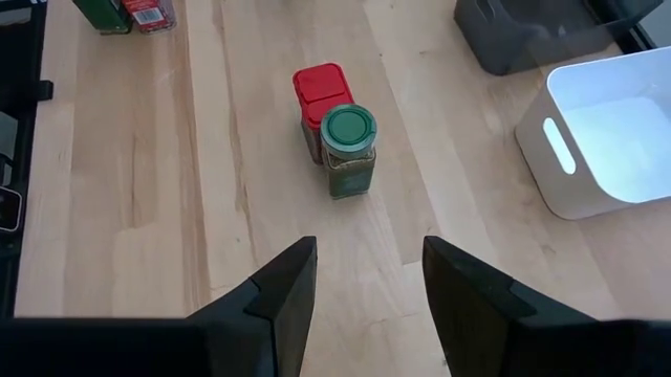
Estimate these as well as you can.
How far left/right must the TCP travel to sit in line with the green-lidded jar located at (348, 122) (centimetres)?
left 0.2 centimetres
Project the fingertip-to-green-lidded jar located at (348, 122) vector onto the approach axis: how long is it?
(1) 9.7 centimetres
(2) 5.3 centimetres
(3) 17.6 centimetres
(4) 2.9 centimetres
3
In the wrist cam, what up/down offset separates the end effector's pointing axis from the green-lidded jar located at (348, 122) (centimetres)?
up 1.2 centimetres
